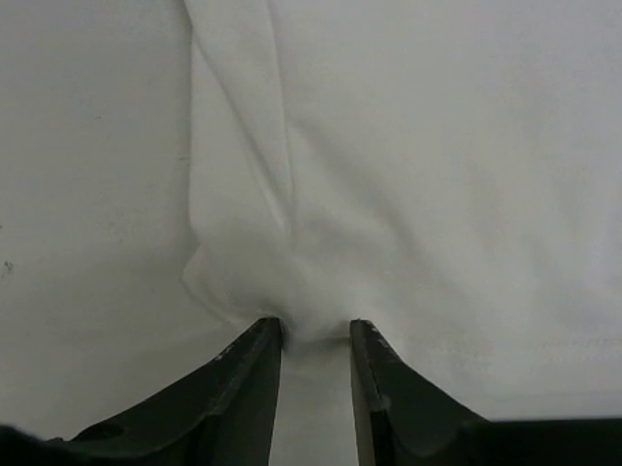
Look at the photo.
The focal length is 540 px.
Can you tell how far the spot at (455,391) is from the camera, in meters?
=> The camera is 0.169 meters from the spot at (455,391).
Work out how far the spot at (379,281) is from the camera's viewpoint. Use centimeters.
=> About 16.2 centimeters.
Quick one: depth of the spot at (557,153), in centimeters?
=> Close to 15.8 centimeters.
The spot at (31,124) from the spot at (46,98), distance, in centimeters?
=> It comes to 0.9 centimeters.
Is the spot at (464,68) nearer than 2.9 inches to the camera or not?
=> no
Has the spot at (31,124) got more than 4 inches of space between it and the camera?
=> yes
